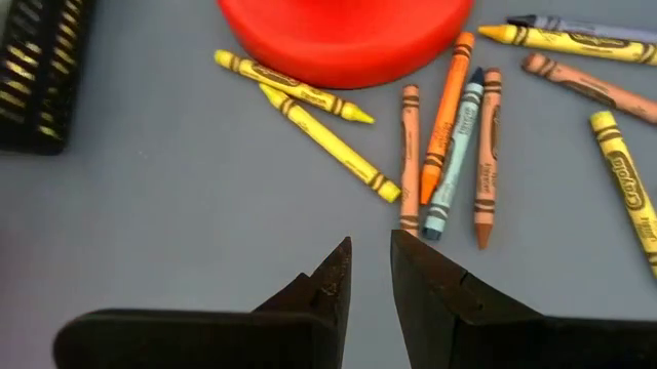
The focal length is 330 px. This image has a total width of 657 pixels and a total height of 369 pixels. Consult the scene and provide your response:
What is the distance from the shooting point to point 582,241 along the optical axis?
0.15 m

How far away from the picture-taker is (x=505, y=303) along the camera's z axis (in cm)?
6.1

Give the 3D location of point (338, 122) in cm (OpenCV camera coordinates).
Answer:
(0.4, -3.4, 17.3)

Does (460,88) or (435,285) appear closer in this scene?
(435,285)

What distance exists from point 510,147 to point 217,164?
15.0 cm

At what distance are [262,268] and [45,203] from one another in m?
0.12

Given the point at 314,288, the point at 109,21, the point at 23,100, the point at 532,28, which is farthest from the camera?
the point at 109,21

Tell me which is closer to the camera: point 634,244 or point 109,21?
point 634,244

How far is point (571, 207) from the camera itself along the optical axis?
6.23 inches

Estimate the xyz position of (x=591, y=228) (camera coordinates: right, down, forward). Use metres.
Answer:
(0.124, 0.019, 0.156)

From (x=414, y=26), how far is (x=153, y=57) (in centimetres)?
14.3

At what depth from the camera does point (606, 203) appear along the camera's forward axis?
0.16 m

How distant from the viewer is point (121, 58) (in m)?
0.19

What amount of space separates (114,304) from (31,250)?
2.18 inches

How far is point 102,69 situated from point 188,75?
0.170 feet

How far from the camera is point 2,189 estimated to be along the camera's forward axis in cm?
17.9

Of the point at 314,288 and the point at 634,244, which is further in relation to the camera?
the point at 634,244

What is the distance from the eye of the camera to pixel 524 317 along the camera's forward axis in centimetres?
5.5

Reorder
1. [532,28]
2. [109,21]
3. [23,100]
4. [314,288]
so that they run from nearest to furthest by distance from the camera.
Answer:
[314,288] → [23,100] → [532,28] → [109,21]

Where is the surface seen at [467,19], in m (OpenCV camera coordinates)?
(0.073, -0.091, 0.178)

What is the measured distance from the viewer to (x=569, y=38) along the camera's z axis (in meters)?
0.17

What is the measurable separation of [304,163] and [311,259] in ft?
0.16

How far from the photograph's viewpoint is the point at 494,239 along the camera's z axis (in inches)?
6.23
